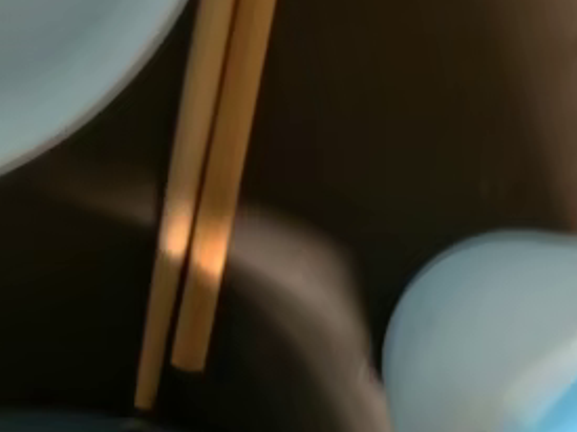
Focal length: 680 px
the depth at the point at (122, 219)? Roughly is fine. 0.15m.
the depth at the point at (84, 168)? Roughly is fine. 0.14m.
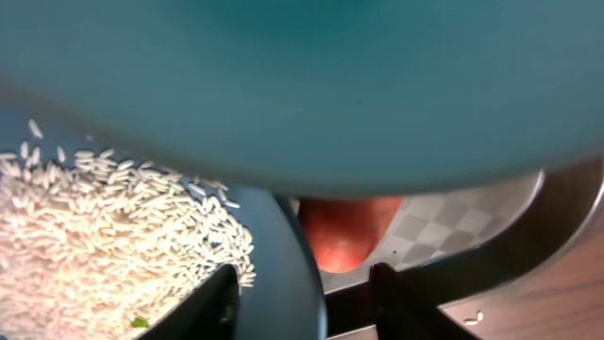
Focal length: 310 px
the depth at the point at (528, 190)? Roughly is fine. 0.12m.
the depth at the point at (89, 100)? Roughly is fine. 0.10m.
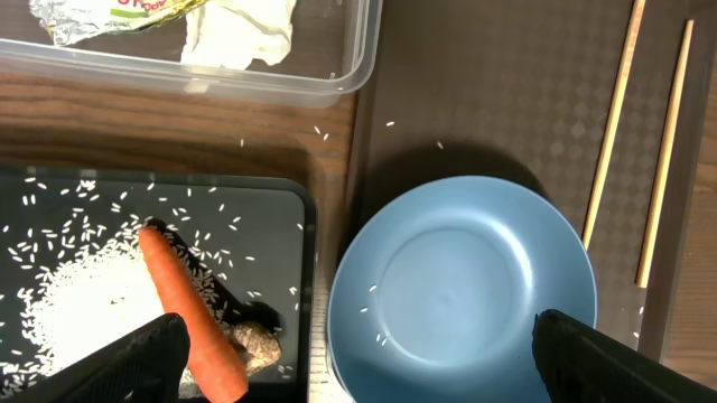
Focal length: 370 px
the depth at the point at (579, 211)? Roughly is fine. 0.32m.
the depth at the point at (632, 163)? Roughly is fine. 0.32m.
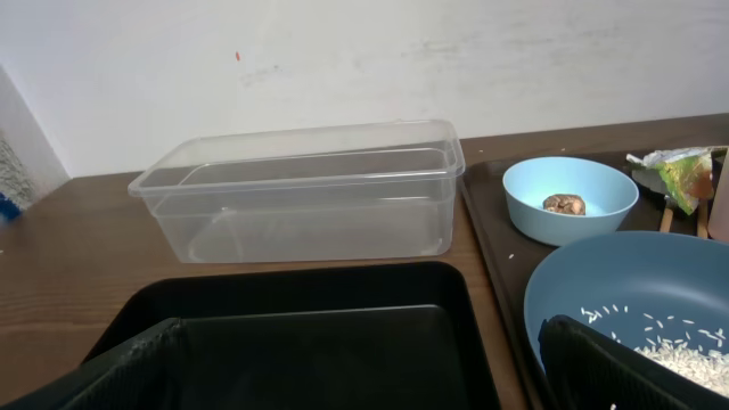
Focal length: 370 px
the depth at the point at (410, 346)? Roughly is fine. 0.28m.
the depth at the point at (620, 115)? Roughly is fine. 0.58m.
